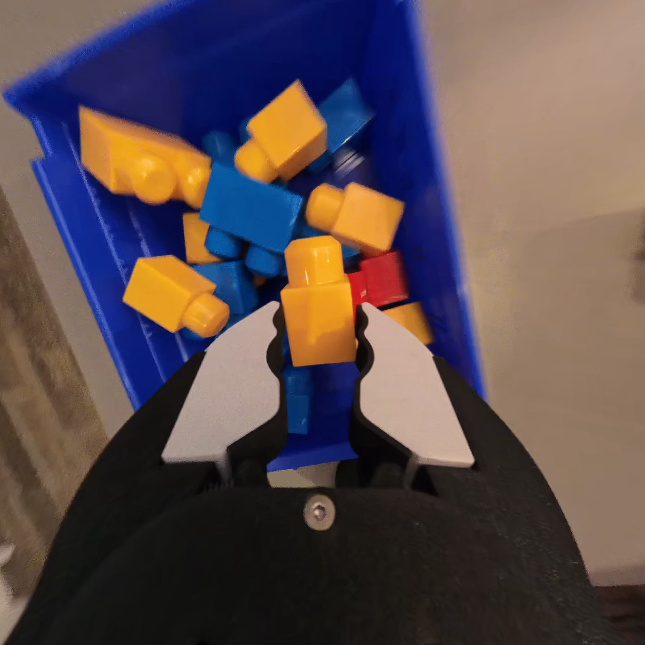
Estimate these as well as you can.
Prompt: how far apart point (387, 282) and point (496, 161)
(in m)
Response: around 0.128 m

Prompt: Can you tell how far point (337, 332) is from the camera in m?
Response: around 0.126 m

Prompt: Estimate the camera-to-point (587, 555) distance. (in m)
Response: around 0.272 m

